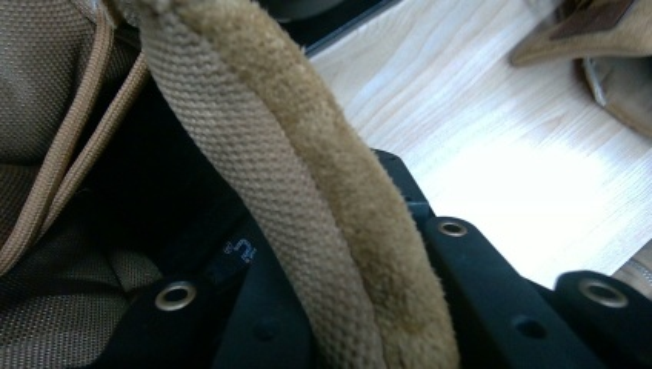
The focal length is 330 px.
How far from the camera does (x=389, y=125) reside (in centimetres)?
26.4

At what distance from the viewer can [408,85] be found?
269mm

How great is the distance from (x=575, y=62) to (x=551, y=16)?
4.5cm

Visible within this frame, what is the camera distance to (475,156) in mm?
267

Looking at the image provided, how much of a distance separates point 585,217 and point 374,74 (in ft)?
0.680

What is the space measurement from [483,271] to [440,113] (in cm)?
22.5

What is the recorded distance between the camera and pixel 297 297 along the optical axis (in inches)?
2.48

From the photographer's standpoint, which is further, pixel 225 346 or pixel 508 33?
pixel 508 33

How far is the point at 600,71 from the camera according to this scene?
26.5 cm

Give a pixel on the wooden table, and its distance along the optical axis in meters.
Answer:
[494, 139], 0.270 meters

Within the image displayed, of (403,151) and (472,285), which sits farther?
(403,151)

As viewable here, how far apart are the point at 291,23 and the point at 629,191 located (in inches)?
12.17

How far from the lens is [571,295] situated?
0.063 m

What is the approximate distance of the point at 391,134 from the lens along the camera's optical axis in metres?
0.263

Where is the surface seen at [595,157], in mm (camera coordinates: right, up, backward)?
(225, 23, -276)

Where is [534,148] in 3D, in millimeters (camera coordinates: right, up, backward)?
(171, 30, -272)

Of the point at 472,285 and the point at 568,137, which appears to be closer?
the point at 472,285

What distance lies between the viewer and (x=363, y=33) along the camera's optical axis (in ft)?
0.887
